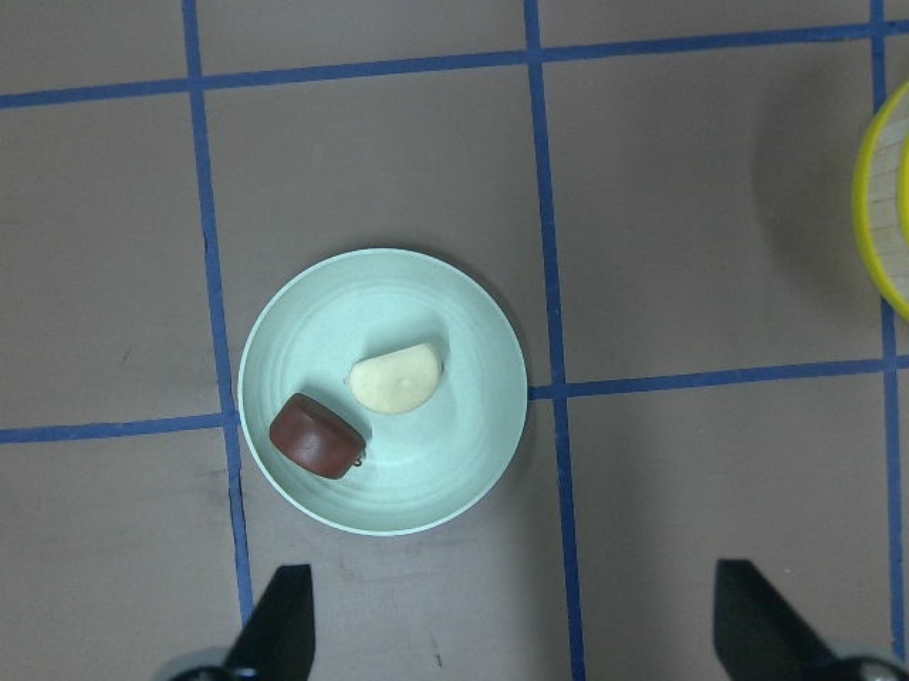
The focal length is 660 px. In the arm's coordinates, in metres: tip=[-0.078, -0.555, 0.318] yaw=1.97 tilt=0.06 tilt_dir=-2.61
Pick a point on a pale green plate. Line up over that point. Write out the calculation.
Pale green plate: pixel (364, 304)
Going straight down, the gripper lands at: (479, 401)
Gap right in the image ≈ -0.083 m
Gap up in the image ≈ 0.072 m
Image right, in the arm's axes = (cos(yaw), sin(yaw)) = (cos(1.97), sin(1.97)) = (-0.389, 0.921)
Image up, in the arm's axes = (-sin(yaw), cos(yaw)) = (-0.921, -0.389)
Move = gap right × image right + gap up × image up = -0.083 × (-0.389, 0.921) + 0.072 × (-0.921, -0.389) = (-0.034, -0.104) m
New position = tip + move = (-0.078, -0.555) + (-0.034, -0.104) = (-0.112, -0.659) m
Length of the move = √((-0.034)² + (-0.104)²) = 0.109 m
Lined up already (within 0.02 m)? 0.109 ≥ 0.02, so no
